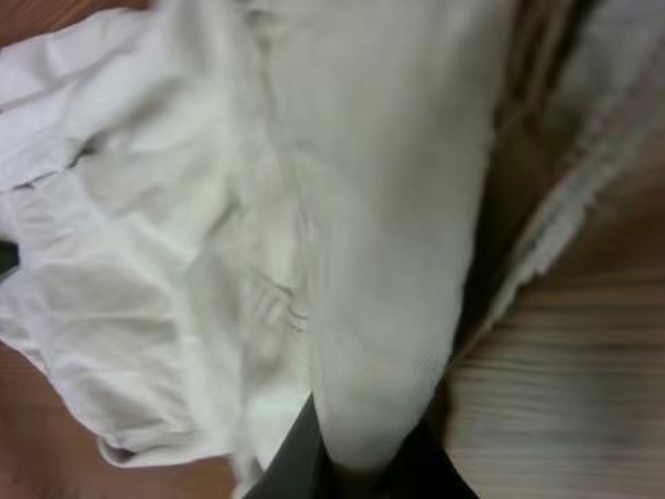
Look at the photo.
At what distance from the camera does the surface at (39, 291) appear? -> 37.7 cm
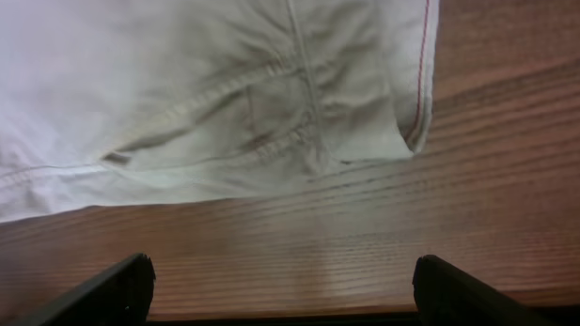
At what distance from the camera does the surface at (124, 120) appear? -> 17.5 cm
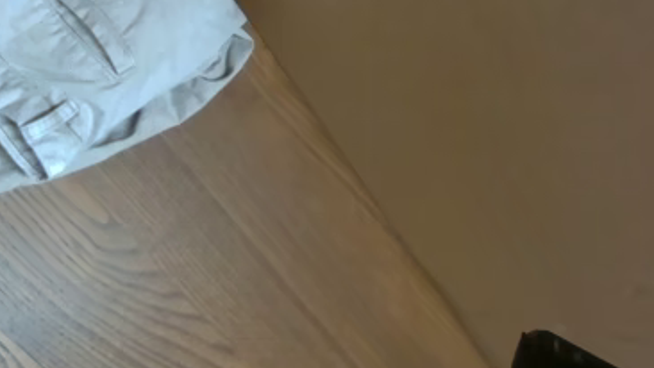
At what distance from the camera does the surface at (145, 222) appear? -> 50.4 cm
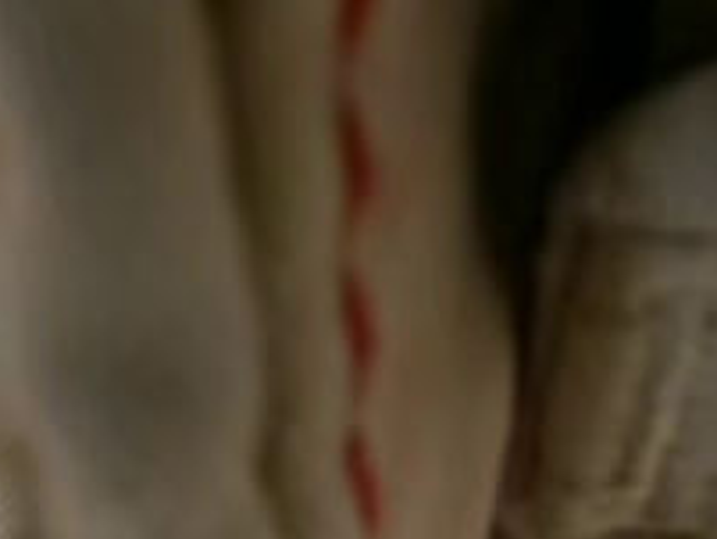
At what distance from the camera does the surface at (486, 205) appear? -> 8.2 cm
